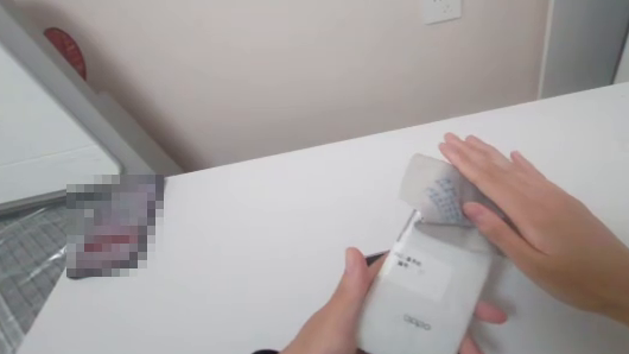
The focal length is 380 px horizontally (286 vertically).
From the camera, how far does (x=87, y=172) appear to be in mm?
822

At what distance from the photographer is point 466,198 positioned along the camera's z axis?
0.916 feet

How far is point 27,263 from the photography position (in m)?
0.77

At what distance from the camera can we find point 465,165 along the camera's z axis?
0.930ft

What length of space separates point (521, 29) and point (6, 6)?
0.99 meters

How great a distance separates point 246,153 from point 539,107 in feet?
2.34

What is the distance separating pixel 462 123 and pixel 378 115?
46.2 cm

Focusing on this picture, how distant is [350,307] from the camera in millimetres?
245

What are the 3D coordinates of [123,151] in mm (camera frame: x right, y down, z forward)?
(-387, -77, 804)

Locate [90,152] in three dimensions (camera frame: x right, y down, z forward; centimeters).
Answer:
(-43.8, -7.3, 78.3)

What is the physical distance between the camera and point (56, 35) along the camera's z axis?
2.256 ft

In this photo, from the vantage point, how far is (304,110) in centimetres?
91.7

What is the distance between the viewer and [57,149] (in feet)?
2.52

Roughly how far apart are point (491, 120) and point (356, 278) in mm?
356

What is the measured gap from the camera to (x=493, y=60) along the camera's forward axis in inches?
32.59

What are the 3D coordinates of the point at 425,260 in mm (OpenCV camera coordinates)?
(74, 69, 273)
